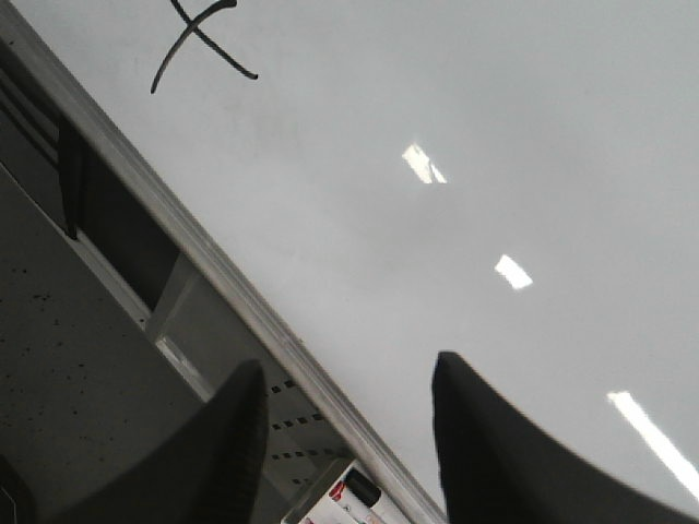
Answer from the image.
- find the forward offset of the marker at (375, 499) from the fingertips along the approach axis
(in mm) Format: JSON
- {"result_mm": 261}
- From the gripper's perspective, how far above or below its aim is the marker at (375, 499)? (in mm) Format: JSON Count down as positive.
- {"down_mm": 293}
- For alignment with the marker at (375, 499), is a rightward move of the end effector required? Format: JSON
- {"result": true}
